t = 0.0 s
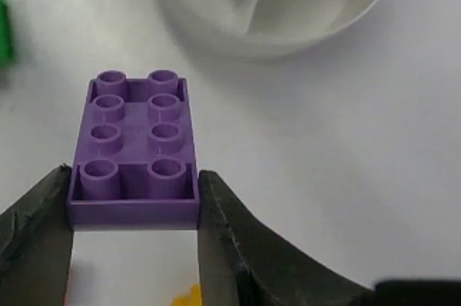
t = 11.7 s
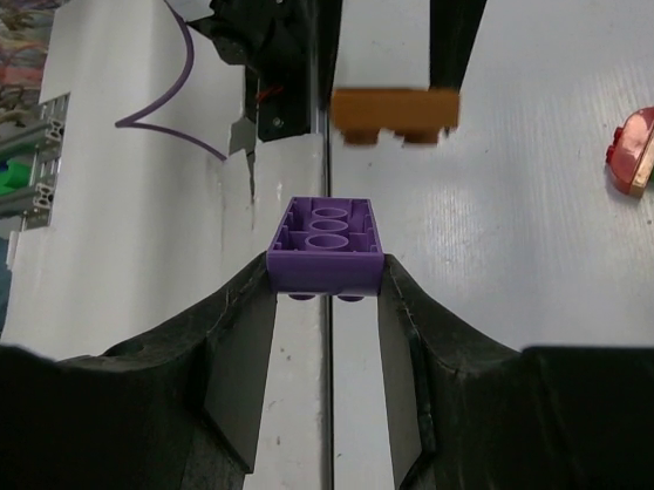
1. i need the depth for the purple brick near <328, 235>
5.7 inches.
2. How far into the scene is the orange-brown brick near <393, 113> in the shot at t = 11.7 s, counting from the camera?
4.4 inches.
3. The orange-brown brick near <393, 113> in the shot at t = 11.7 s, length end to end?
1.3 inches.
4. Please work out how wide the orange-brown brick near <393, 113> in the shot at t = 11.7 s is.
0.5 inches.
